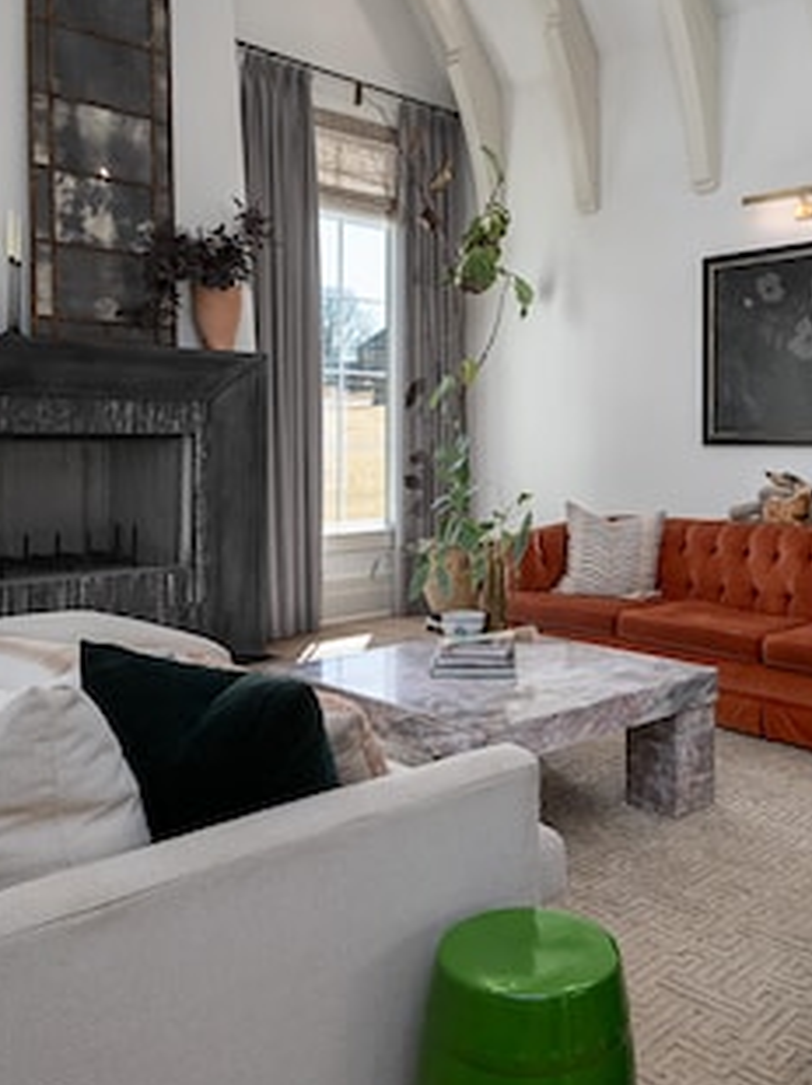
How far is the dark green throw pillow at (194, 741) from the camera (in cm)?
142.1
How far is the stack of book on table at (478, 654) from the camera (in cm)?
343.0
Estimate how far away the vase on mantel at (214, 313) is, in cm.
521.9
